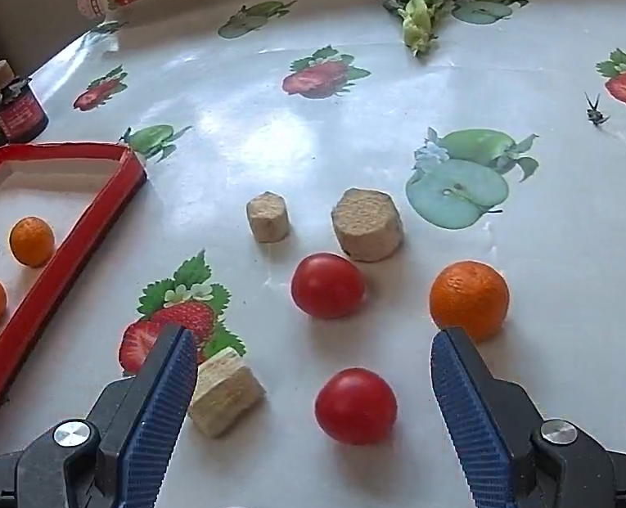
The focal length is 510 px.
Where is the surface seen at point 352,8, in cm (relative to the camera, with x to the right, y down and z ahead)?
(4.3, -26.2, 49.4)

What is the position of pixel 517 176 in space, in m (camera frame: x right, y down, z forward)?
(0.123, -0.045, 0.282)

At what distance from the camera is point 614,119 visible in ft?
0.96

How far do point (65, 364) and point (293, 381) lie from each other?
0.457 ft

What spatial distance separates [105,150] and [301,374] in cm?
24.0

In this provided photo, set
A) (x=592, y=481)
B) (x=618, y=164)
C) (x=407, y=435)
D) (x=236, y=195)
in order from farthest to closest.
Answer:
(x=236, y=195), (x=618, y=164), (x=407, y=435), (x=592, y=481)

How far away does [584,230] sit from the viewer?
0.801ft

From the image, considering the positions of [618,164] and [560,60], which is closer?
[618,164]

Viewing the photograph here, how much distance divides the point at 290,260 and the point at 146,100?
281mm

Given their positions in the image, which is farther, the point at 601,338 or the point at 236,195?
the point at 236,195

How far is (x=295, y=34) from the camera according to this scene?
0.48m

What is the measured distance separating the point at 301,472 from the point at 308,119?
25.6 centimetres

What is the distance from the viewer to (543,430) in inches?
3.06

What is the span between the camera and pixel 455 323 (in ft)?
0.69

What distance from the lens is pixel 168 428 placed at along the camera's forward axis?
9.7 cm

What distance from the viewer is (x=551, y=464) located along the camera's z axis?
72mm

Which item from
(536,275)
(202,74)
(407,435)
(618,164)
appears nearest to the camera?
(407,435)

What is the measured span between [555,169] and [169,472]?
0.882ft

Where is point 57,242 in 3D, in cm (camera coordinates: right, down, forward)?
(-18.8, -0.5, 33.9)

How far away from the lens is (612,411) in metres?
0.18

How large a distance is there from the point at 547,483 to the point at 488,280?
0.14 meters

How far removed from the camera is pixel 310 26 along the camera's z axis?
48.5 cm

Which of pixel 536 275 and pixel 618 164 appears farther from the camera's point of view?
pixel 618 164
